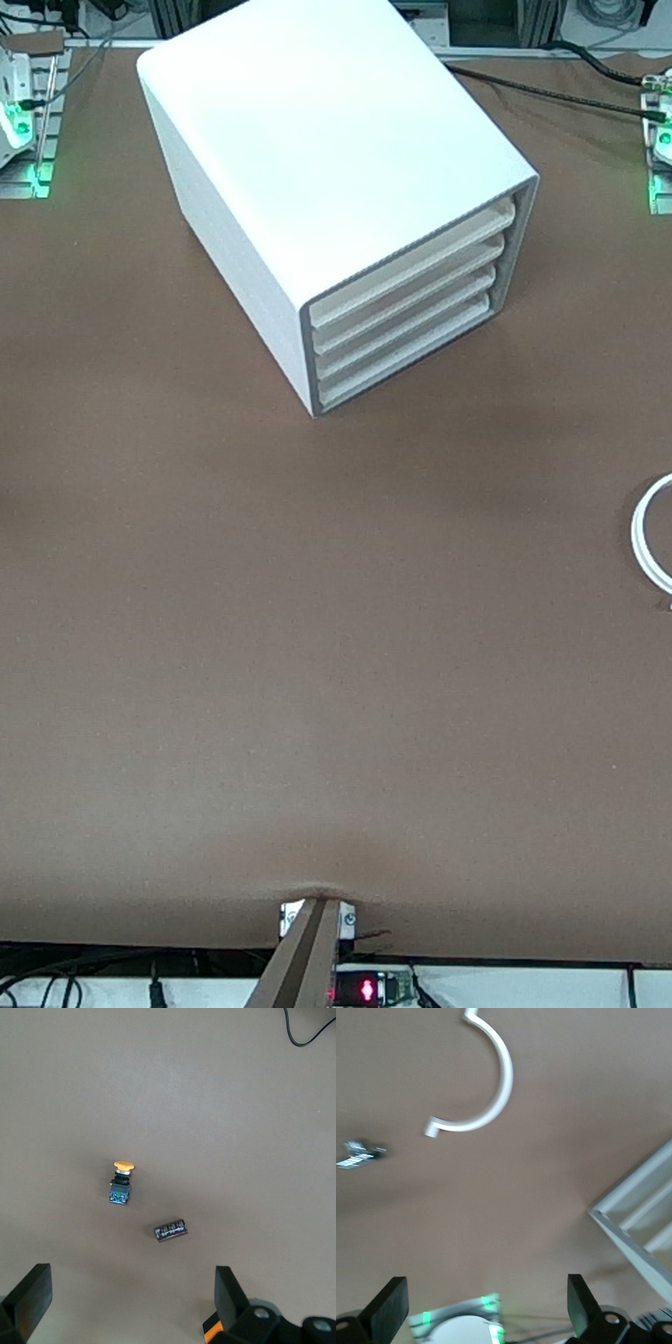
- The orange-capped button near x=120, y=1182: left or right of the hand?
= left
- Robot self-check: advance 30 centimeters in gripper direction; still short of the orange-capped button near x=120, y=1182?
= yep
